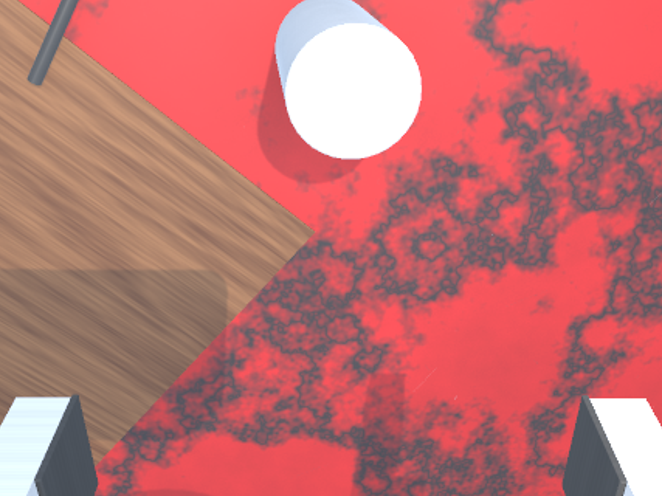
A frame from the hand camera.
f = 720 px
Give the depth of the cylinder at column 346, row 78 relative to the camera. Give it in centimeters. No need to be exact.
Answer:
23 cm, roughly.
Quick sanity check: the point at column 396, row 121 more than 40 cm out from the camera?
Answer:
No
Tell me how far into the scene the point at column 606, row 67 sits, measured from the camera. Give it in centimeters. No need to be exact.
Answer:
I'd say 32 cm.
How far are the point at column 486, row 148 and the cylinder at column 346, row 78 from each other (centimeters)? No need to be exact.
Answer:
Just about 12 cm.
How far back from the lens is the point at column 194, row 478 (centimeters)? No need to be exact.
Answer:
39 cm, roughly.
